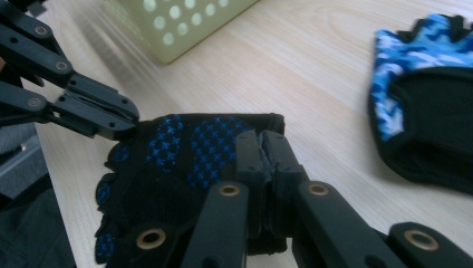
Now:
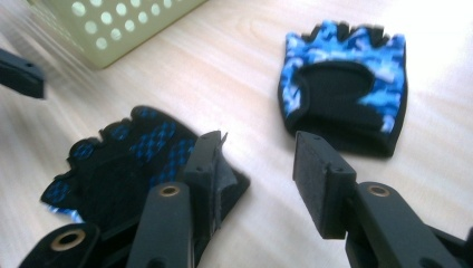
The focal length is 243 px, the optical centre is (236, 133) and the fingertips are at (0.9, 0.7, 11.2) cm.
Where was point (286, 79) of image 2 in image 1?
[379, 90]
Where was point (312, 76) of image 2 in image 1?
[415, 87]
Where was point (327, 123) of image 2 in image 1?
[438, 152]
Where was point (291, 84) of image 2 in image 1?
[387, 97]
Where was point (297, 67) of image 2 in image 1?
[394, 75]
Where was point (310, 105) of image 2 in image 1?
[417, 128]
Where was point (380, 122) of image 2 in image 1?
out of view
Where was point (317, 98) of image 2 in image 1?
[426, 119]
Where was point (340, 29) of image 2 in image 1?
[454, 25]
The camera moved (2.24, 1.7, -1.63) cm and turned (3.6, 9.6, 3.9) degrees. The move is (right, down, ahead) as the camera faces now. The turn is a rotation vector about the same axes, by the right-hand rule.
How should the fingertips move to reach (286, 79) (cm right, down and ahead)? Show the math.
Same point in image 1: (379, 90)
Lens distortion: small
Without the rotation = (379, 90) rotated by (-3.6, -9.6, -3.9) degrees = (325, 101)
Disparity in x = 325 - 286 = 39 px
Pixels from centre = 325 - 236 = 89 px
Depth = (focal length · move right - pixels from centre · move ahead) / disparity = (243 · 2.24 - 89 · (-1.63)) / 39 = (544.32 - (-145.07)) / 39 = 689.39 / 39 = 17.7 cm
Right of the camera = (x - centre x) · depth / focal length = (286 - 236) · 17.7 / 243 = 3.6 cm
Down from the camera = (y - centre y) · depth / focal length = (79 - 133) · 17.7 / 243 = -3.9 cm
From the fingertips = (right, down, depth) - fingertips = (3.6, -3.9, 17.7) - (0.9, 0.7, 11.2) = (2.7, -4.6, 6.5) cm
Between the fingers? no
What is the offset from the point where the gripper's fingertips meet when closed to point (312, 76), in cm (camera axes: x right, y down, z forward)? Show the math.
Same point in image 1: (415, 87)
Lens distortion: small
Without the rotation = (415, 87) rotated by (-3.6, -9.6, -3.9) degrees = (355, 97)
Disparity in x = 355 - 312 = 43 px
Pixels from centre = 355 - 236 = 119 px
Depth = (focal length · move right - pixels from centre · move ahead) / disparity = (243 · 2.24 - 119 · (-1.63)) / 43 = (544.32 - (-193.97)) / 43 = 738.29 / 43 = 17.2 cm
Right of the camera = (x - centre x) · depth / focal length = (312 - 236) · 17.2 / 243 = 5.4 cm
Down from the camera = (y - centre y) · depth / focal length = (76 - 133) · 17.2 / 243 = -4.0 cm
From the fingertips = (right, down, depth) - fingertips = (5.4, -4.0, 17.2) - (0.9, 0.7, 11.2) = (4.5, -4.7, 6.0) cm
Between the fingers? no
